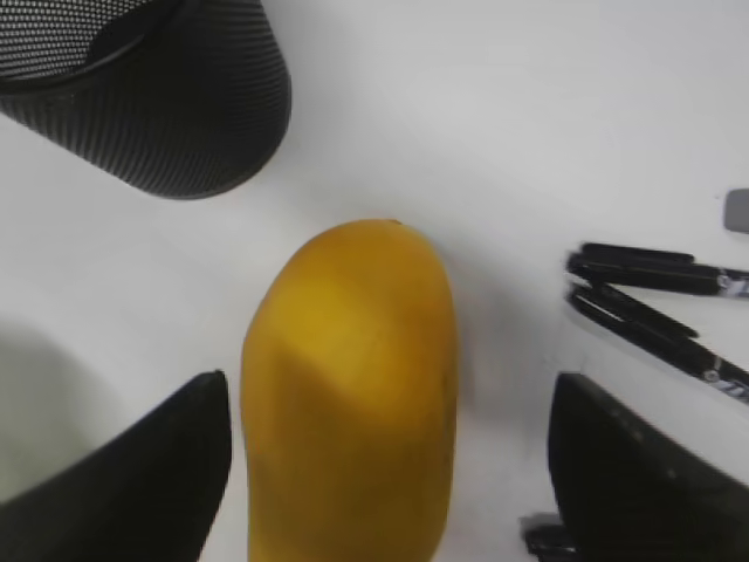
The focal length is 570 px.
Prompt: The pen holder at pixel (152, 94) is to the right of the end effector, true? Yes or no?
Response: no

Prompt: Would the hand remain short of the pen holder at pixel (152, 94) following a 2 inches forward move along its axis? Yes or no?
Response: no

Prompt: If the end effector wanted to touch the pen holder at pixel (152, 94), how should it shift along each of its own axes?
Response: 2.0 inches left; 2.4 inches up; 1.2 inches forward

